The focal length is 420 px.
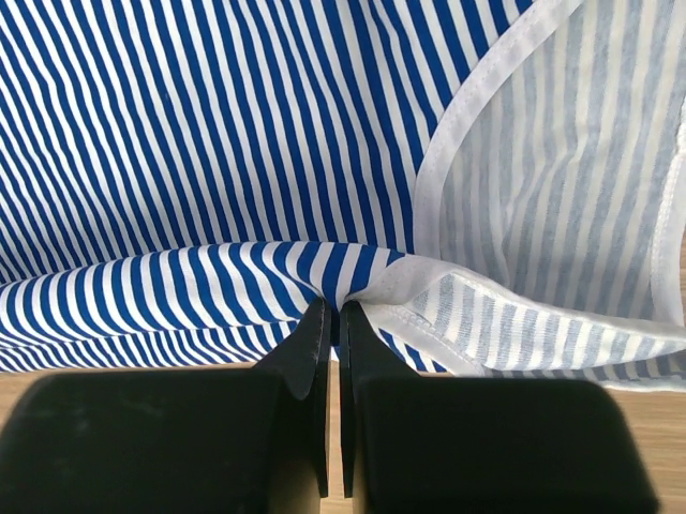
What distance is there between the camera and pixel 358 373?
8.1 cm

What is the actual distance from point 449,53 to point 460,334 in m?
0.12

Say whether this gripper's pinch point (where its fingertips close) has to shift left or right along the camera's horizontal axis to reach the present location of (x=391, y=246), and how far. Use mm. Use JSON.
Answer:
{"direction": "right", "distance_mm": 26}

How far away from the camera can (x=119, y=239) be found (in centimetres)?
23.9

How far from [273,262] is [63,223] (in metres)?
0.16

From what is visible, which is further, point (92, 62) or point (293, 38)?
point (92, 62)

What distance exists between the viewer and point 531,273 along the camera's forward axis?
0.20 m

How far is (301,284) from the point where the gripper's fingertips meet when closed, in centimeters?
1.8

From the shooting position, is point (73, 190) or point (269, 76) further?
point (73, 190)

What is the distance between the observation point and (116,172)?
0.22 meters

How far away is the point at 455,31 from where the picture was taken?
0.535 feet

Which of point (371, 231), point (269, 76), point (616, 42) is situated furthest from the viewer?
point (371, 231)

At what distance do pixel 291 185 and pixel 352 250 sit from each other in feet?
0.21

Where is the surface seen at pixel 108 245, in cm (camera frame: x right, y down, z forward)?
(-13.7, -0.6, 24.2)

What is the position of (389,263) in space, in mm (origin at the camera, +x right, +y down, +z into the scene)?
(16, 3, 150)

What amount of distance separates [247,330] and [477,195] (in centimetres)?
13.7

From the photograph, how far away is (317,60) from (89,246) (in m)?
0.17

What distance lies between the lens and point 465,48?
0.543 ft

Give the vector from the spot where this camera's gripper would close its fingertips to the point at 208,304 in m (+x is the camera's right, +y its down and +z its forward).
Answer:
(-0.055, 0.003, 0.029)

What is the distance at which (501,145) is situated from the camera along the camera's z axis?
17.8cm

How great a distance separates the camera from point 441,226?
0.637 ft

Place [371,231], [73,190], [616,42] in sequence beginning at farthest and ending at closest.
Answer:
1. [73,190]
2. [371,231]
3. [616,42]

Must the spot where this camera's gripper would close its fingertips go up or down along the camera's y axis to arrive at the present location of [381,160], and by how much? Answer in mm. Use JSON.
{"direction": "up", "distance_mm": 62}

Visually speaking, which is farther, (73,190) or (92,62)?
(73,190)

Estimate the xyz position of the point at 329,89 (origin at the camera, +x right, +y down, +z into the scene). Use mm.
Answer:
(-7, -73, 183)

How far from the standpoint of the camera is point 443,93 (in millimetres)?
174

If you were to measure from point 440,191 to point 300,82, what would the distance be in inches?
3.06
